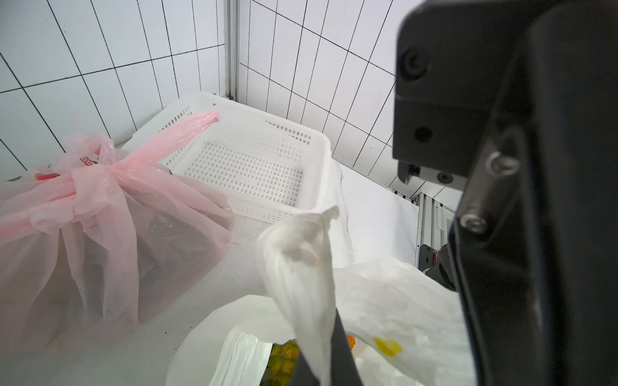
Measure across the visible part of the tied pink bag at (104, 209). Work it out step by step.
Physical span ≈ 24.5 cm
Edges: (90, 136), (129, 332)
Apparent span = √((129 - 90)² + (332 - 136)²) = 200 px
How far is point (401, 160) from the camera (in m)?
0.09
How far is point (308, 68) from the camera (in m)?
0.61
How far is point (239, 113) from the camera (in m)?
0.54
